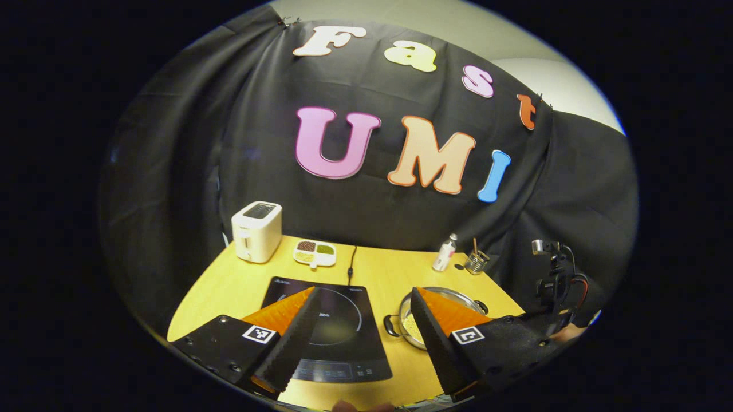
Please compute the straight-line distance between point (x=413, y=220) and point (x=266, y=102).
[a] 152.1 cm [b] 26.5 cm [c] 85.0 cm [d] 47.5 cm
[c]
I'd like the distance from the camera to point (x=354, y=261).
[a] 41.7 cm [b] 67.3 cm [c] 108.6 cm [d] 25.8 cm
[b]
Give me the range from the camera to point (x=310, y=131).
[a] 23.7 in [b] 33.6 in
[a]
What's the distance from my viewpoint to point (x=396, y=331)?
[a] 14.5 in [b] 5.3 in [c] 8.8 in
[a]
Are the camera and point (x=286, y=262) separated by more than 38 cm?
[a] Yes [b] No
[a]
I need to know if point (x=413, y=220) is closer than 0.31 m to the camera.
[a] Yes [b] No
[b]
